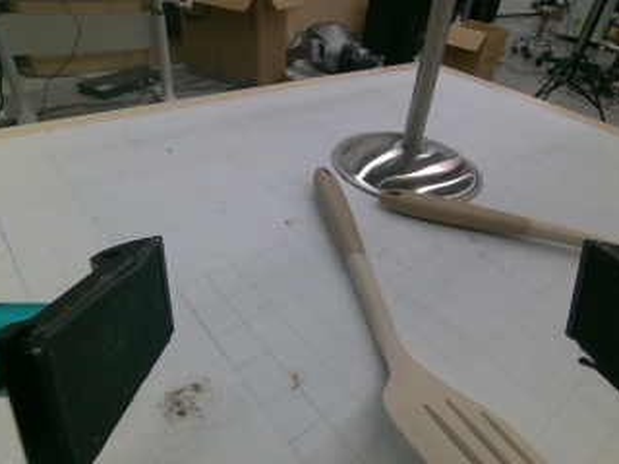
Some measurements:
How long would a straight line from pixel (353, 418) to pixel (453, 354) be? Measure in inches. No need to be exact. About 3 inches, straight-line.
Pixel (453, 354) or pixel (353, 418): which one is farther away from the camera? Pixel (453, 354) is further.
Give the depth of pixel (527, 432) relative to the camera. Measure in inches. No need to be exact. I'd say 8 inches.
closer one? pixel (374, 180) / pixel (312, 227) Pixel (312, 227) is nearer.
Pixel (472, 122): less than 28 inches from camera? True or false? True
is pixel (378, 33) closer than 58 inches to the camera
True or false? False
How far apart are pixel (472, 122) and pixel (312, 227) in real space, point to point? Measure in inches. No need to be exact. Roughly 13 inches in a straight line.
